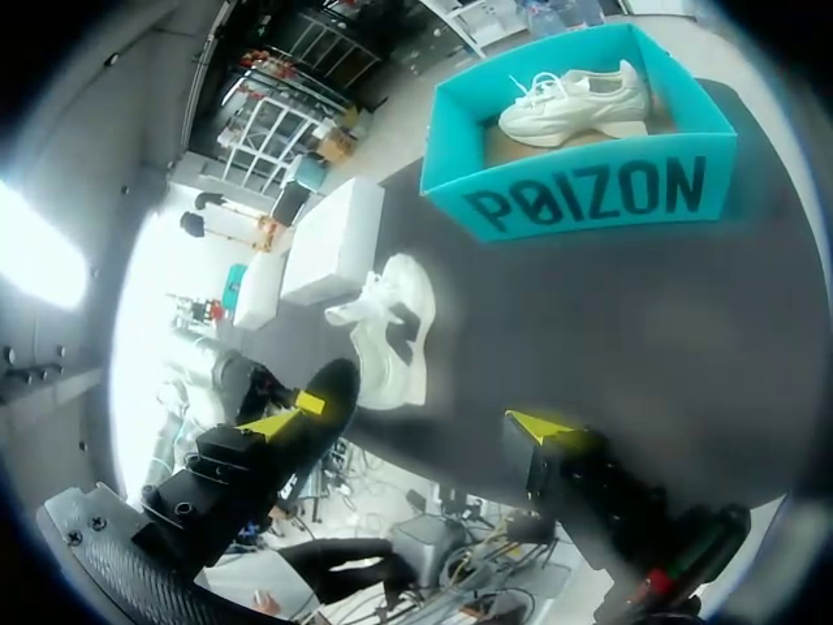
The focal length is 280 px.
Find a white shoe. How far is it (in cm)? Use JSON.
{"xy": [397, 298], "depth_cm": 47.0}
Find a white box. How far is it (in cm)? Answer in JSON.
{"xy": [333, 246], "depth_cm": 61.9}
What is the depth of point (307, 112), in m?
2.476
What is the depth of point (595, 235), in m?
0.305
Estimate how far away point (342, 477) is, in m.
1.736
